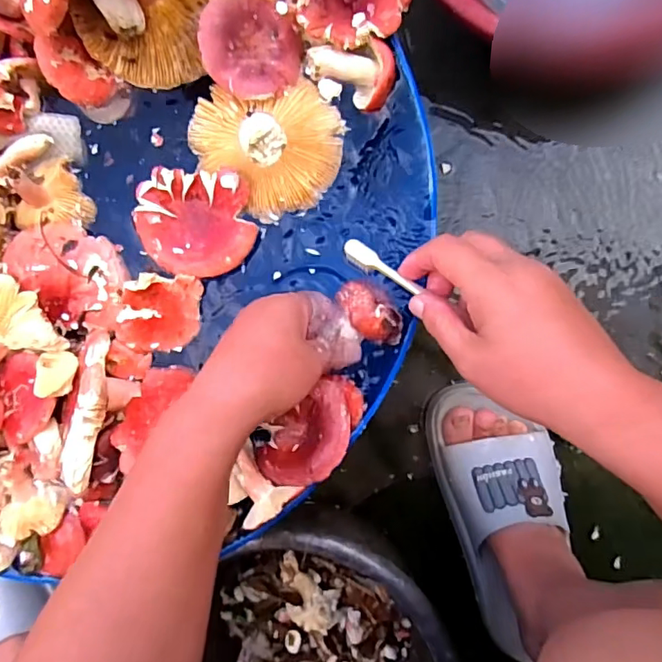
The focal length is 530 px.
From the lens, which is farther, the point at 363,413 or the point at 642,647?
the point at 363,413

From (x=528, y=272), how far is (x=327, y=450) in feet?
0.593

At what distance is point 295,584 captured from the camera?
1.834ft

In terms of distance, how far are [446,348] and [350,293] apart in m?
0.090

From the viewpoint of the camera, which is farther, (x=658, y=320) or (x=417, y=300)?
(x=658, y=320)

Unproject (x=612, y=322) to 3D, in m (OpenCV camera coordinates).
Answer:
(0.292, -0.009, 0.563)

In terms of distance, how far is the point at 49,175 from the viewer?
39.1 centimetres

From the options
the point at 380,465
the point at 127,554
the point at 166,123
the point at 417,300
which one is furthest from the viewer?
the point at 380,465

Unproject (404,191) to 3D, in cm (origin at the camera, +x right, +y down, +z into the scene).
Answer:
(5.2, -9.9, 37.3)

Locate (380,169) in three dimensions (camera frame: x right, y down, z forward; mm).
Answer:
(35, -115, 375)

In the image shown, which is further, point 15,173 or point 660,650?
point 15,173

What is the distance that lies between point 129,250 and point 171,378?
10.3 cm

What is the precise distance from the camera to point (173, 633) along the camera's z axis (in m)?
0.263

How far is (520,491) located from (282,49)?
1.402 feet

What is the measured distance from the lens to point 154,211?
1.254ft

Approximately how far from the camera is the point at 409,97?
0.365 meters

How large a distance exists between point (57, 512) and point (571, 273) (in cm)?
52.4

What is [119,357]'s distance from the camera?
0.396 metres

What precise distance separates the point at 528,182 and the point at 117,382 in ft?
1.470

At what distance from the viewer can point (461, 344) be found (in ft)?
1.040

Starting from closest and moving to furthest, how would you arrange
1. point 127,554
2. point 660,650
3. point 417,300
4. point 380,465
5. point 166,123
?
point 660,650 < point 127,554 < point 417,300 < point 166,123 < point 380,465

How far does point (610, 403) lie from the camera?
10.92 inches

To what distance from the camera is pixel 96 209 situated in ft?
1.308
